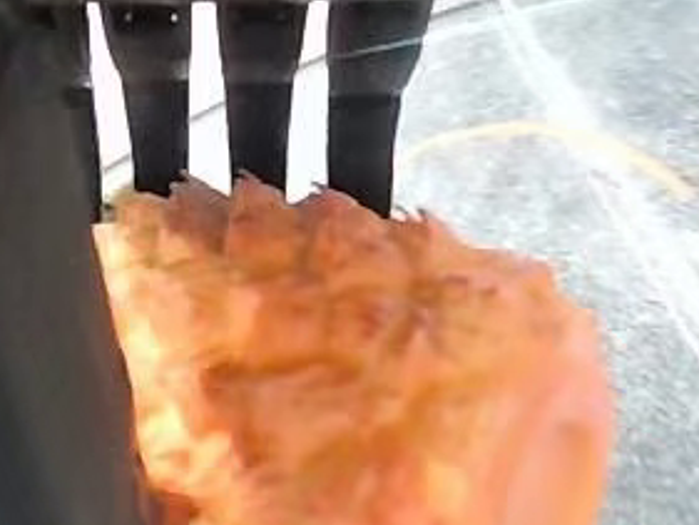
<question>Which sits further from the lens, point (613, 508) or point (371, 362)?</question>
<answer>point (613, 508)</answer>
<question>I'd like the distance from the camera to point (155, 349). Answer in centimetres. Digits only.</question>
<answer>10.1</answer>
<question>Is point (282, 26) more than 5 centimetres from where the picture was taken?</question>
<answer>Yes</answer>
